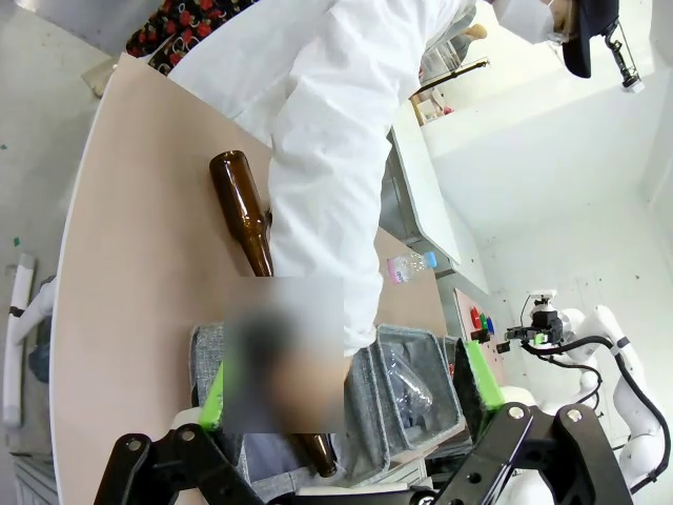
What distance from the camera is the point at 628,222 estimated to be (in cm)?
261.4

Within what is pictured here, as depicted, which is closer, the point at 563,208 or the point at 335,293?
the point at 335,293

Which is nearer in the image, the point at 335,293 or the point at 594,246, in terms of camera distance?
the point at 335,293

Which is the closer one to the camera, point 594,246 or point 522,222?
point 594,246

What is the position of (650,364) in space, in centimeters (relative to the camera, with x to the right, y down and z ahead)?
(243.5, 82.5, 216.5)

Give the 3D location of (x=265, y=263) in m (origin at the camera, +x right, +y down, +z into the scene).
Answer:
(-0.096, 0.007, 0.506)

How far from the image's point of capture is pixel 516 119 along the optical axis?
2.164 meters

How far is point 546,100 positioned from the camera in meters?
2.061

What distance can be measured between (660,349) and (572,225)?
1.358m

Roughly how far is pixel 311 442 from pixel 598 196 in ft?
10.922

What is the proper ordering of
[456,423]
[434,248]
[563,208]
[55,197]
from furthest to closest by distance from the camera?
[563,208]
[434,248]
[55,197]
[456,423]

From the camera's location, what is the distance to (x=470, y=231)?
3255 mm

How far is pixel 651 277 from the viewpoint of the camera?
7.737ft

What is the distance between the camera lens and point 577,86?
1.936 meters

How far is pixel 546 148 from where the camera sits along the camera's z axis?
2.331 metres

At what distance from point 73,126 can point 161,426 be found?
129.9 cm

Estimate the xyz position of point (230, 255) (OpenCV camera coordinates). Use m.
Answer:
(-0.143, -0.004, 0.502)

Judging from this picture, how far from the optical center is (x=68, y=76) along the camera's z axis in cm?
112.4

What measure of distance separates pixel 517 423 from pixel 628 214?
359.1 centimetres

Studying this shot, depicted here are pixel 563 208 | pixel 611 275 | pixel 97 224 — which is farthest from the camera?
pixel 563 208

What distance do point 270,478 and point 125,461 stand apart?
39.4 centimetres

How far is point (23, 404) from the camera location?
0.653 meters

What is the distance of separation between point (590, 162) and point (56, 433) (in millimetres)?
3188
